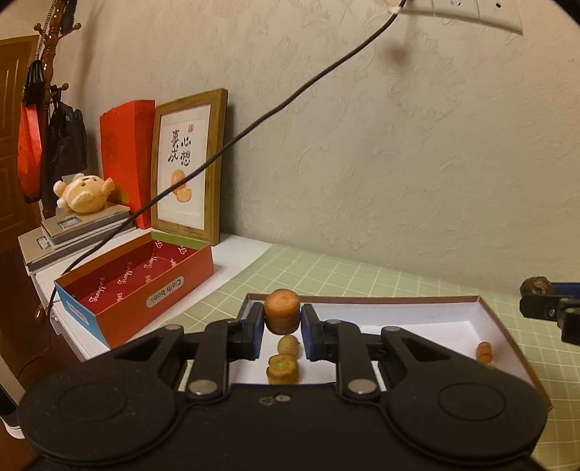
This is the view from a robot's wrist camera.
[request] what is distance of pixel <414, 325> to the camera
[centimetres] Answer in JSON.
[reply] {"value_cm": 32.6}
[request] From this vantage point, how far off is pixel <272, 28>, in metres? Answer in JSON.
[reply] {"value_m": 0.425}
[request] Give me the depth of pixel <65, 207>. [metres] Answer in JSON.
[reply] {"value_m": 0.623}
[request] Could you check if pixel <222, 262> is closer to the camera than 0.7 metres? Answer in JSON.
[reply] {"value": true}
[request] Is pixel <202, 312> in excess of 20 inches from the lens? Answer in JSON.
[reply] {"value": false}
